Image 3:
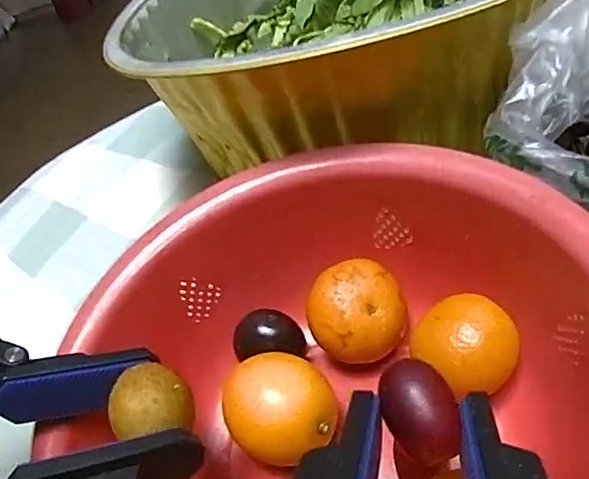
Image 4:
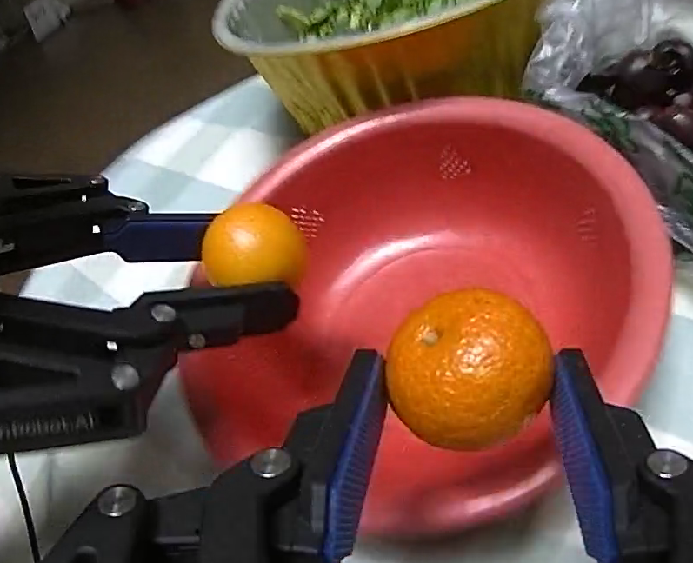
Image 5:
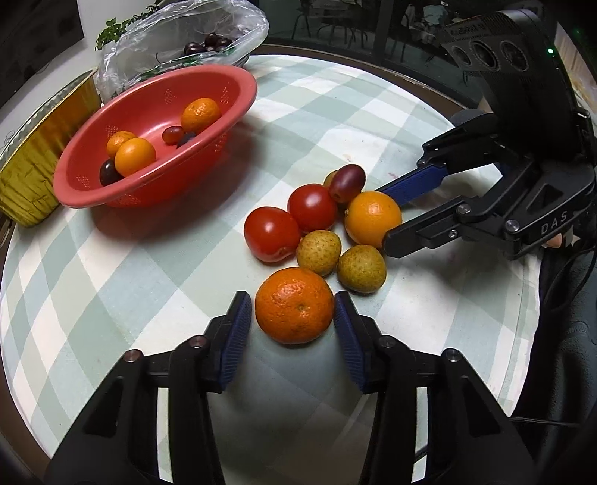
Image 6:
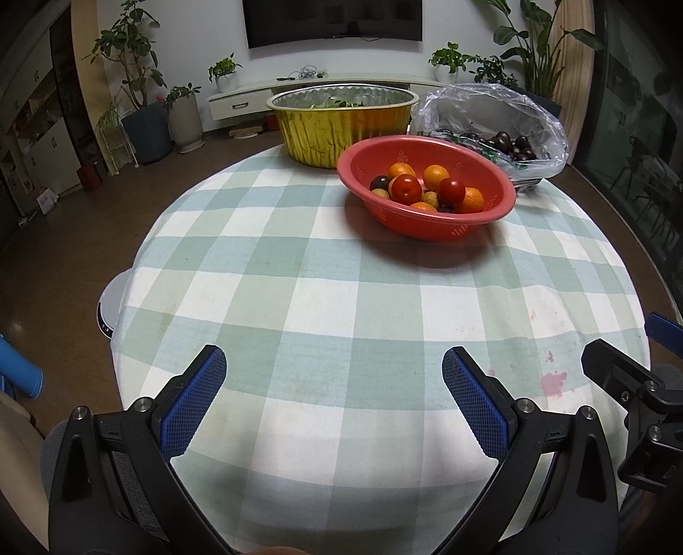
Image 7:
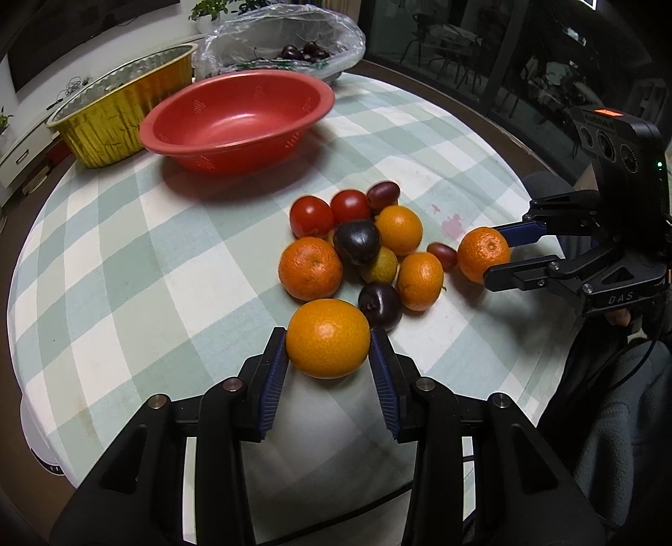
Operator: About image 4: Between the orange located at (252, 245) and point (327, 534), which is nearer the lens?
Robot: Point (327, 534).
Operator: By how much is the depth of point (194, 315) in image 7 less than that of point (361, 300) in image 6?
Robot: 0.06 metres.
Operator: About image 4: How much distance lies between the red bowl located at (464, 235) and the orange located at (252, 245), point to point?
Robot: 0.12 metres.
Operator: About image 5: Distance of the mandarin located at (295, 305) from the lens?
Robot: 0.10 metres.
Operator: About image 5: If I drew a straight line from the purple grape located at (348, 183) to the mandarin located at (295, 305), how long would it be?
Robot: 0.07 metres.
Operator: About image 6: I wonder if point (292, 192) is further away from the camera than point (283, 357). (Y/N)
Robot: Y.
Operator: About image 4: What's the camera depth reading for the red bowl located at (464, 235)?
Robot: 0.26 metres.
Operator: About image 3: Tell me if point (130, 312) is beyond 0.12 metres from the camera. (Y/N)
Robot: Y.
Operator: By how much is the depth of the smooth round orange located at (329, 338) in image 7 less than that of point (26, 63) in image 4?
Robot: 2.77 metres.
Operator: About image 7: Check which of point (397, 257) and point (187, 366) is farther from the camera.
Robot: Point (397, 257).
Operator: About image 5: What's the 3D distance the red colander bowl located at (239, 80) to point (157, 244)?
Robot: 0.15 metres.
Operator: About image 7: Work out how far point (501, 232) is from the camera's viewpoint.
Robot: 0.16 metres.
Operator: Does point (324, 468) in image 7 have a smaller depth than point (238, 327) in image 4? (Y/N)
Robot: Y.
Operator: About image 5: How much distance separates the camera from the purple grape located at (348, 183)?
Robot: 0.13 metres.
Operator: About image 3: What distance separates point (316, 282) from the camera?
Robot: 0.19 metres.
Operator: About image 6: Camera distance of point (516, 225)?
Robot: 0.27 metres.
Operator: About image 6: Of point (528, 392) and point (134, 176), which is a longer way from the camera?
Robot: Point (134, 176).
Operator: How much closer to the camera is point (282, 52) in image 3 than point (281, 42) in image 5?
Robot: 1.58 metres.
